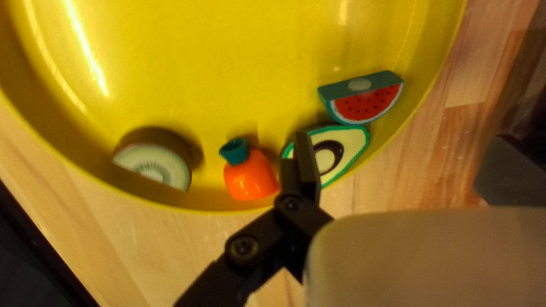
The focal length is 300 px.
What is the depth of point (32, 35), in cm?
15.7
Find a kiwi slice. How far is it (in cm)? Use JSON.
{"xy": [151, 164], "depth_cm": 18.9}
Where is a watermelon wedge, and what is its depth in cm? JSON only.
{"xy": [366, 102], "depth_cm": 19.3}
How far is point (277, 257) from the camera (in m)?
0.099
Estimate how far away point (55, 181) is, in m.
0.211
